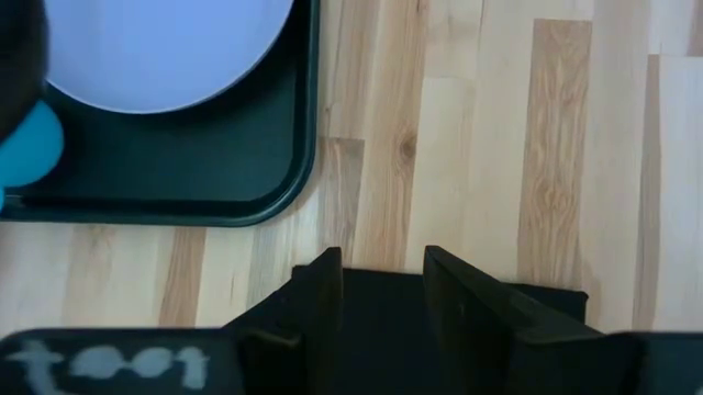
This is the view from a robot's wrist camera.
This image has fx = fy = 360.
Is 0.2 meters more than the distance from the fingertips to the light blue cup? True or false? false
Say whether the tray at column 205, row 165 is less than 0.51 meters from the pincer tips. True or false? true
